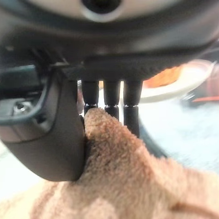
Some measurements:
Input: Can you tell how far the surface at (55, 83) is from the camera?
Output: Roughly 6.0 cm.
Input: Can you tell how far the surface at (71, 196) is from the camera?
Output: Roughly 8.7 cm.
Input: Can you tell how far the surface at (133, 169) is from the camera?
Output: Roughly 8.8 cm.
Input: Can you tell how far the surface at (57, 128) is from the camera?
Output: Roughly 6.1 cm.
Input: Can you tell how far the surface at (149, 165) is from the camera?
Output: Roughly 9.0 cm.
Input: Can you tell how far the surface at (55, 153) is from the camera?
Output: Roughly 6.6 cm.
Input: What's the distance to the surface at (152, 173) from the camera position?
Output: Roughly 8.7 cm.
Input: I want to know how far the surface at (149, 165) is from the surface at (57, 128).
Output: Roughly 6.4 cm.
